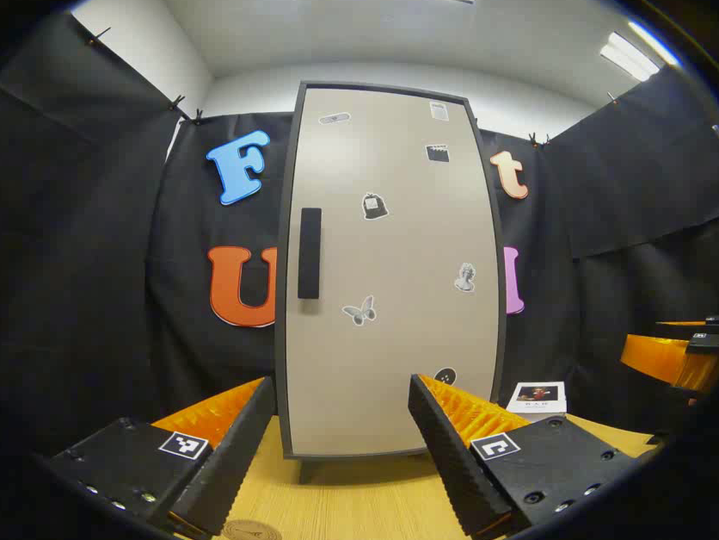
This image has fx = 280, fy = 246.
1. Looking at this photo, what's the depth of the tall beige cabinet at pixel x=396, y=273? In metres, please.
0.41
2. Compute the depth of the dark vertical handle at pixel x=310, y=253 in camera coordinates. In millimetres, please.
386
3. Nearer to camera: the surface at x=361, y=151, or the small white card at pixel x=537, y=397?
surface at x=361, y=151
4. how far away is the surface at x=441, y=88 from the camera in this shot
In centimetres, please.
121
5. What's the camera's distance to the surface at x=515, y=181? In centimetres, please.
90
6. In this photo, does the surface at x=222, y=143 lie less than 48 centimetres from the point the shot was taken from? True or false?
false
